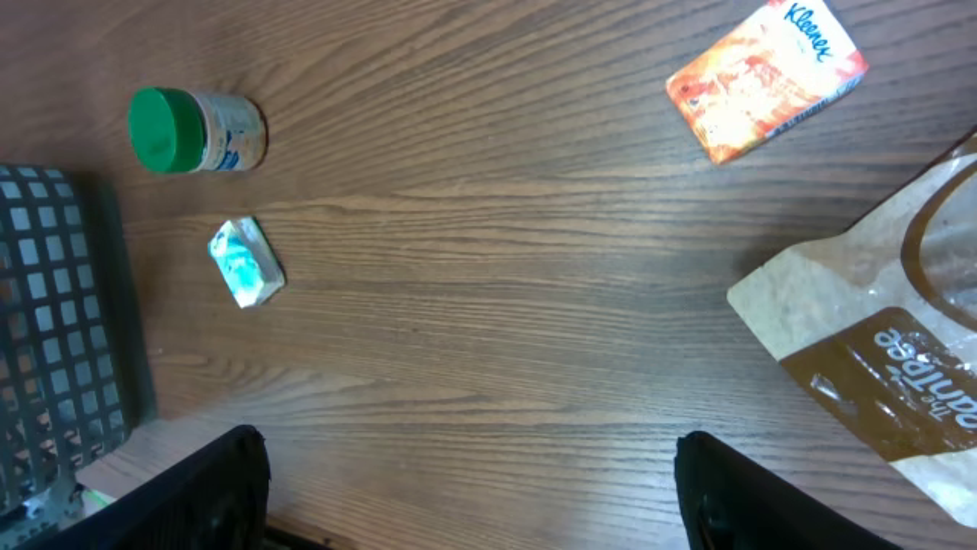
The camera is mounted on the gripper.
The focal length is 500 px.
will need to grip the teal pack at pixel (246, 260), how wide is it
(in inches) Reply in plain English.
To grasp the teal pack at pixel (246, 260), the gripper must open about 2.0 in.
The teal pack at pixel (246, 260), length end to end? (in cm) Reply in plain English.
The true length of the teal pack at pixel (246, 260), not its pixel size, is 8.0 cm.
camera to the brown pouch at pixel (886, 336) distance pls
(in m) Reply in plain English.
Seen from the camera, the brown pouch at pixel (886, 336) lies at a depth of 0.215 m.
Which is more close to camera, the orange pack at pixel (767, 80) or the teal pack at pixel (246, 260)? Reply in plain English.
Of the orange pack at pixel (767, 80) and the teal pack at pixel (246, 260), the one in front from the camera's view is the orange pack.
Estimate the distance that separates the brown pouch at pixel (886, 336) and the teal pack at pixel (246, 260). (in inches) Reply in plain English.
A string stretched from the brown pouch at pixel (886, 336) to the teal pack at pixel (246, 260) would measure 18.2 in.
